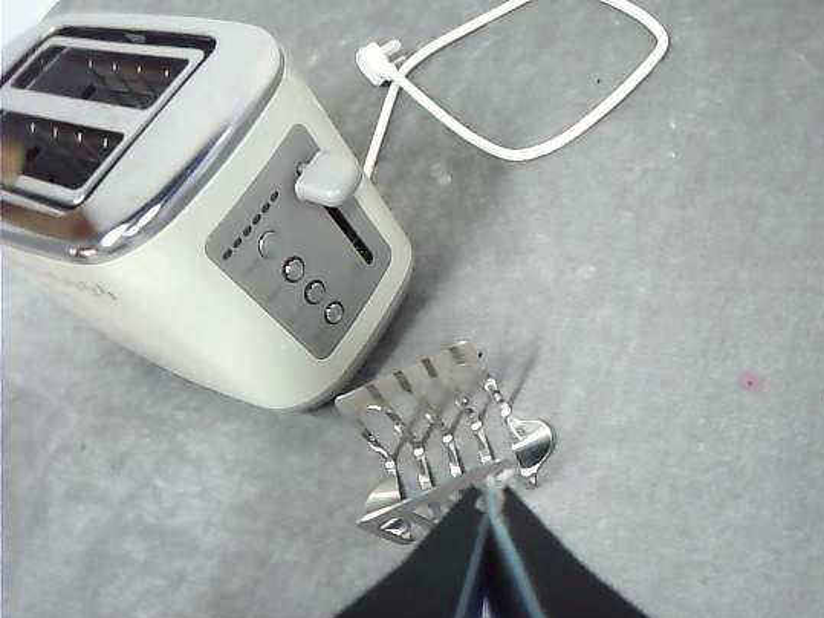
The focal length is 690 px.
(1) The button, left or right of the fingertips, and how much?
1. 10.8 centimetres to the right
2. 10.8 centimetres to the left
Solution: 2.
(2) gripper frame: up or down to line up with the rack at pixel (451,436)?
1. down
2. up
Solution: 1.
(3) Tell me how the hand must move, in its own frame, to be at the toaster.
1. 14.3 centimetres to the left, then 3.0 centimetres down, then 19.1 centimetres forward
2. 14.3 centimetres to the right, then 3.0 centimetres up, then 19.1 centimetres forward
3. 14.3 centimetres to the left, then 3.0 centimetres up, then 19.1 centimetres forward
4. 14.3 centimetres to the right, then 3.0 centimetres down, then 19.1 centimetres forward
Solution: 3.
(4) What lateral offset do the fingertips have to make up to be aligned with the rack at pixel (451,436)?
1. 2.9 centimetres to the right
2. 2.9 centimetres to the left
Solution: 2.
